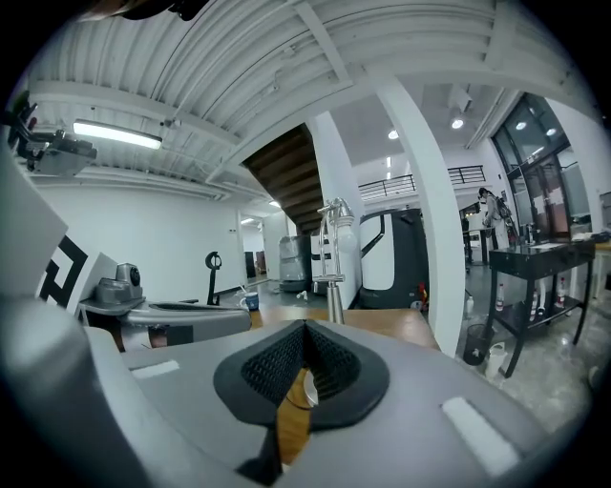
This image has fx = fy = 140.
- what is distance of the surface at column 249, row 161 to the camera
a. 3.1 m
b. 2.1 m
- b
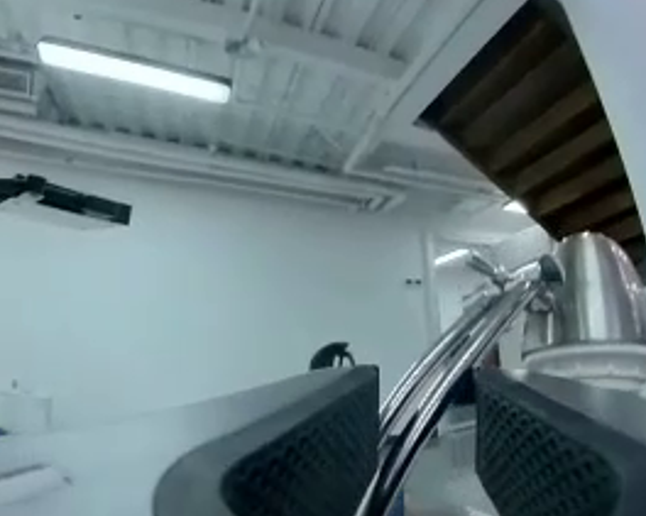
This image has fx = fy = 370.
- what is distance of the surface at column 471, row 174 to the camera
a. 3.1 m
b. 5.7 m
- a
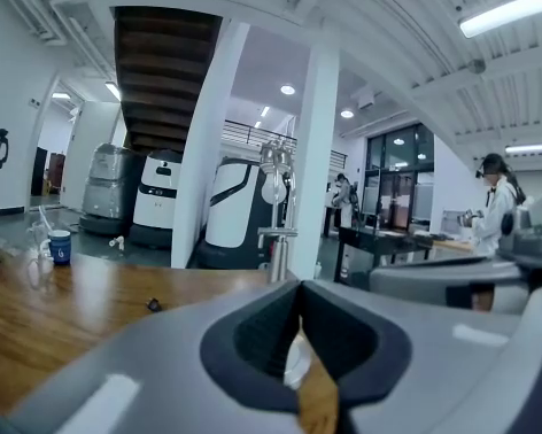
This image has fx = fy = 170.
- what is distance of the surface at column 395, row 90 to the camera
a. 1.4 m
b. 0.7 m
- a
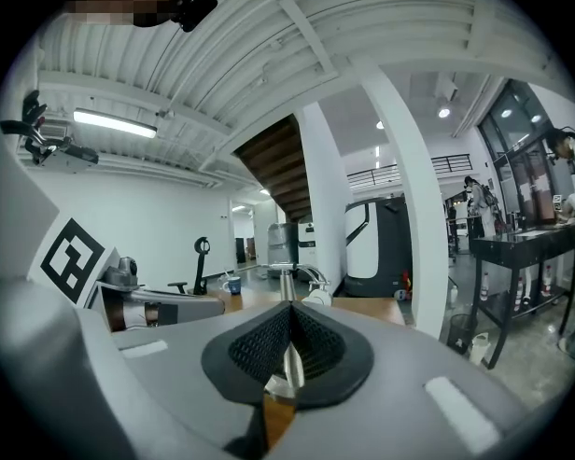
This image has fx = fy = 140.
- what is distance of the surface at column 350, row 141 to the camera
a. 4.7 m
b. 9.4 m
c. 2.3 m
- a
